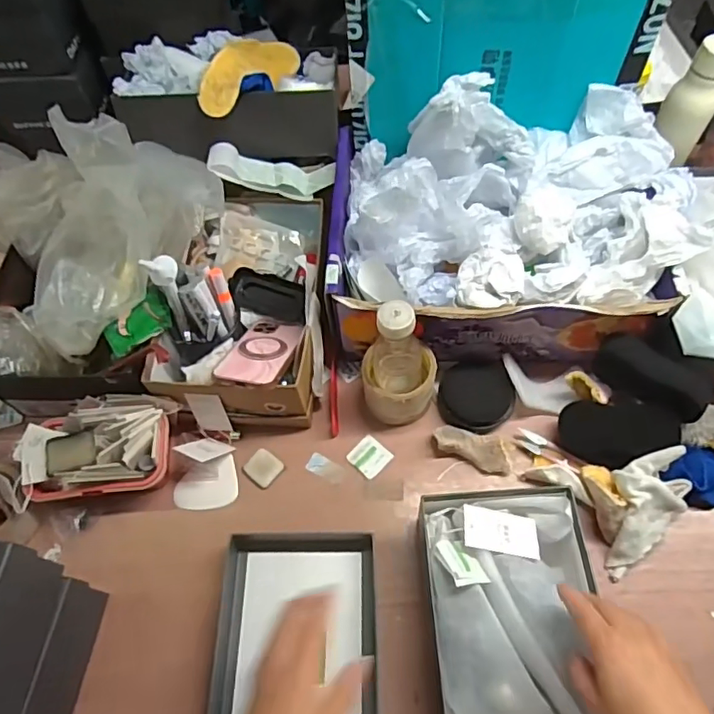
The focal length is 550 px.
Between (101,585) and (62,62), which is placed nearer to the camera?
(101,585)

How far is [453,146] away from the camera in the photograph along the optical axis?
0.670 m

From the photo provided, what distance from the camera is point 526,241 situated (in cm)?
64.7

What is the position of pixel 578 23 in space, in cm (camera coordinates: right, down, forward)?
(24.9, -37.4, 61.2)

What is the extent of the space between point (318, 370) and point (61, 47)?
0.605 meters

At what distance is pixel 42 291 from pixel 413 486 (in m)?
0.516

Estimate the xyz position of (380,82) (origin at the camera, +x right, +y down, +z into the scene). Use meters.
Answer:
(0.030, -0.354, 0.704)

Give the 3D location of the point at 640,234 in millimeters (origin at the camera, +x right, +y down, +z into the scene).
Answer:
(324, -140, 625)

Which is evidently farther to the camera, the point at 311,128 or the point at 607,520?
the point at 311,128

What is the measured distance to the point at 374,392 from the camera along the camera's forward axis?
25.45 inches

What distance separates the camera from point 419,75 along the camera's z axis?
27.00 inches

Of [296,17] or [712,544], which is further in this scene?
[296,17]

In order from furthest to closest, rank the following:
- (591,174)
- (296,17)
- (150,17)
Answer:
(296,17), (150,17), (591,174)

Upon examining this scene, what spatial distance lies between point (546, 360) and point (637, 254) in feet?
0.552

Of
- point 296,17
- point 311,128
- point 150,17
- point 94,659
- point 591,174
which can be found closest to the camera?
point 94,659

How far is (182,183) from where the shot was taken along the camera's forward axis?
0.639 meters

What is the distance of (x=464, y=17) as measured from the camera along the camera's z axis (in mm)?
619

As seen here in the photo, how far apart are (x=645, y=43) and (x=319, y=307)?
489mm

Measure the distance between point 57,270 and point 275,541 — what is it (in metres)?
0.418

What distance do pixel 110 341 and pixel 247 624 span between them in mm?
356

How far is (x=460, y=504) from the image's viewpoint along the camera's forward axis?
56.4cm

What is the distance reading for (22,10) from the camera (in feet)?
2.371

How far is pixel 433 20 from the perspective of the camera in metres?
0.626
